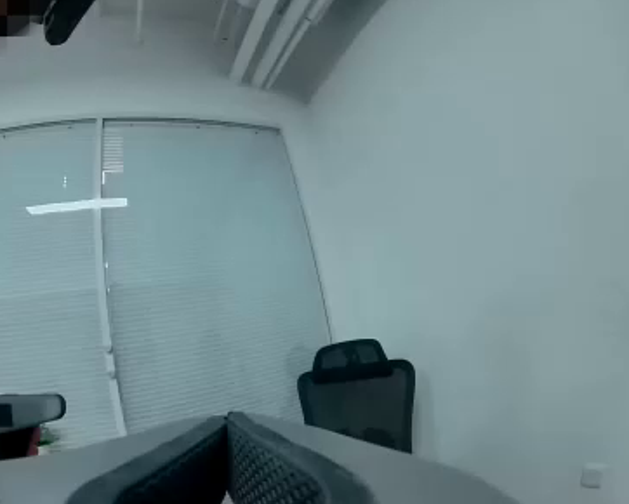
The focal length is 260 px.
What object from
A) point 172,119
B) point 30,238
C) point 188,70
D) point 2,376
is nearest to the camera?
point 2,376

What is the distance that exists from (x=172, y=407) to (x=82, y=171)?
123.7 centimetres

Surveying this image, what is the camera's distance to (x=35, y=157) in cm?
81.1

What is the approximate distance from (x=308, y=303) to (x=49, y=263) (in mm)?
1325

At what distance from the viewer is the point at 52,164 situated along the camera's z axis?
861mm

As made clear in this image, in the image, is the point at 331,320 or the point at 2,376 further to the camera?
the point at 331,320

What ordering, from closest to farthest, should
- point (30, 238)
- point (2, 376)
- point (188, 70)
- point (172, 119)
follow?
point (2, 376) → point (30, 238) → point (172, 119) → point (188, 70)

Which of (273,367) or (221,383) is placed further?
(273,367)

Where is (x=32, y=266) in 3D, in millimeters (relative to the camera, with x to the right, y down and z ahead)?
(-1174, 29, 696)

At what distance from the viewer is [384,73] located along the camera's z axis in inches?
54.79

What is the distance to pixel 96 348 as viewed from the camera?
2.539 ft

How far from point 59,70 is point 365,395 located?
2.565 m

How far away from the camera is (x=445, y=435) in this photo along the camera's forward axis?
3.619 ft

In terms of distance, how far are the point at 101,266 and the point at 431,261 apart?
151.2 centimetres

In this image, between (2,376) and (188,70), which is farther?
(188,70)

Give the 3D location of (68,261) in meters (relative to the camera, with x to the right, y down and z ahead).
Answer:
(-1.037, 0.014, 0.803)

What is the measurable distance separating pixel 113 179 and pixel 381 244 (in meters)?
1.446

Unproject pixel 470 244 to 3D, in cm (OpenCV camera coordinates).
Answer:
(66.6, -4.3, 111.9)

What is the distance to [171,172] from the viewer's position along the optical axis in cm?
122.7

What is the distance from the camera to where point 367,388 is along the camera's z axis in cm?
111.8

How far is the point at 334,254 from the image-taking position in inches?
65.14

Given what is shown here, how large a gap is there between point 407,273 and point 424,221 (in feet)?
0.875

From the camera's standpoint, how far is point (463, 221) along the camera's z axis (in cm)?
114.2
